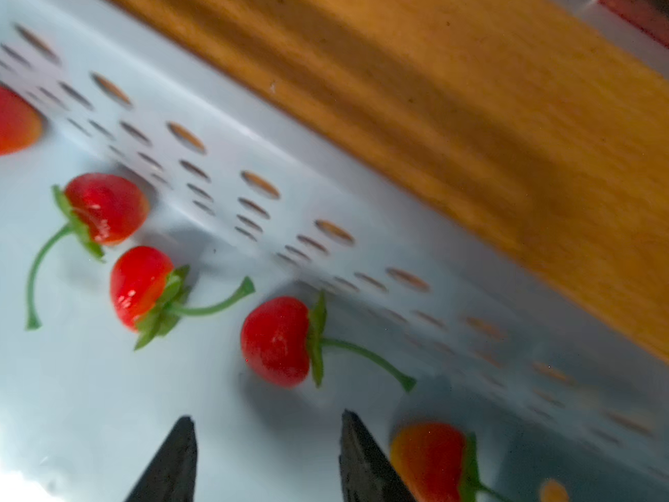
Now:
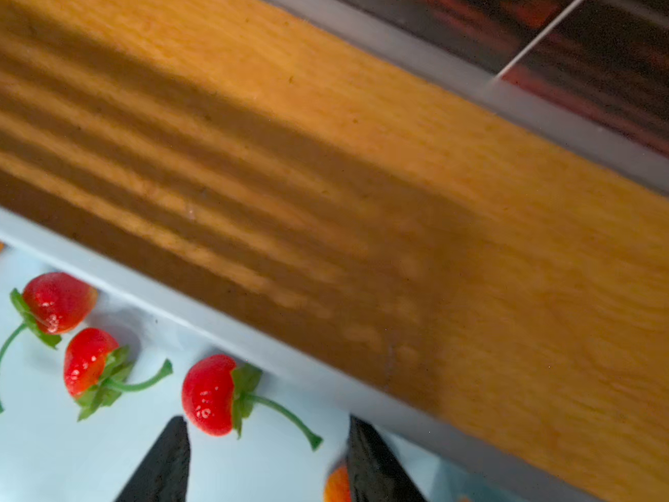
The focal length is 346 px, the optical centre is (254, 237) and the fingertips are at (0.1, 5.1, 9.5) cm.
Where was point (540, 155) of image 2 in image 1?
[643, 86]
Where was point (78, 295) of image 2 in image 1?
[130, 203]
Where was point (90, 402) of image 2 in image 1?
[149, 327]
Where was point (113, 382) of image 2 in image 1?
[174, 306]
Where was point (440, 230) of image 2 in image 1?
[531, 156]
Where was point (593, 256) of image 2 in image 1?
out of view
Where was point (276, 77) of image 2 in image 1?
out of view
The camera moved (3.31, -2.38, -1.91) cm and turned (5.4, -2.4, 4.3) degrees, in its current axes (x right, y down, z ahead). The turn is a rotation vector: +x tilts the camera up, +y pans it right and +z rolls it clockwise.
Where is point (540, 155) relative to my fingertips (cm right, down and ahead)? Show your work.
Same point in image 1: (643, 86)
Lens distortion: small
Corrected for the turn = (643, 86) rotated by (-5.4, 2.4, -4.3) degrees = (649, 88)
Disparity in x = 649 - 540 = 109 px
Pixels from centre = 649 - 254 = 395 px
Depth = (focal length × move right - pixels from centre × move ahead) / disparity = (346 × 3.31 - 395 × (-1.91)) / 109 = (1145.26 - (-754.45)) / 109 = 1899.71 / 109 = 17.4 cm
Right of the camera ≈ 14.4 cm
Down from the camera ≈ -3.9 cm
From the fingertips = (right, down, depth) - fingertips = (14.4, -3.9, 17.4) - (0.1, 5.1, 9.5) = (14.3, -9.0, 7.9) cm
Would the fingertips close on that exact spot? no
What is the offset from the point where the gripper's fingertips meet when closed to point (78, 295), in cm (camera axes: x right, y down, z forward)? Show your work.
Same point in image 1: (130, 203)
Lens distortion: small, but non-square pixels can throw off triangulation
Depth by eye ≈ 14.3 cm
Right of the camera ≈ -7.3 cm
Down from the camera ≈ 2.2 cm
From the fingertips = (right, down, depth) - fingertips = (-7.3, 2.2, 14.3) - (0.1, 5.1, 9.5) = (-7.4, -2.9, 4.8) cm
Would the fingertips close on that exact spot? no
